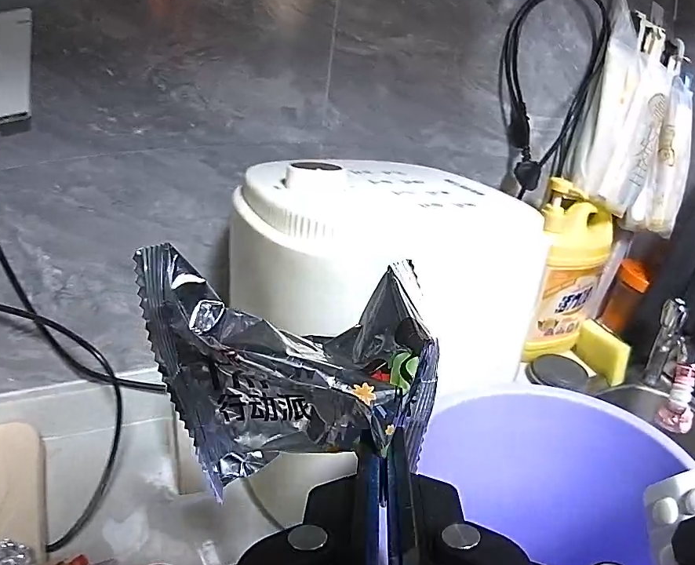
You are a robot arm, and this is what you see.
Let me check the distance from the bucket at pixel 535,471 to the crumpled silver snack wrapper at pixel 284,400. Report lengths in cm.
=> 23.9 cm
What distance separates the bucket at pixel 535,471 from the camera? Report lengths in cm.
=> 28.5 cm
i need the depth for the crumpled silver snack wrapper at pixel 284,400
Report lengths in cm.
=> 11.6 cm
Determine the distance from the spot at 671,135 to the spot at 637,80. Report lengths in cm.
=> 11.4 cm
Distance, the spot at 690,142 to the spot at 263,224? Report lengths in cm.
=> 64.7 cm
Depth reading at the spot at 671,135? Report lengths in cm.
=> 54.8 cm
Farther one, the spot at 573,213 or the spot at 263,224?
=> the spot at 573,213
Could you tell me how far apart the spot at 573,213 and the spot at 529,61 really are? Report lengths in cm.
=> 19.6 cm
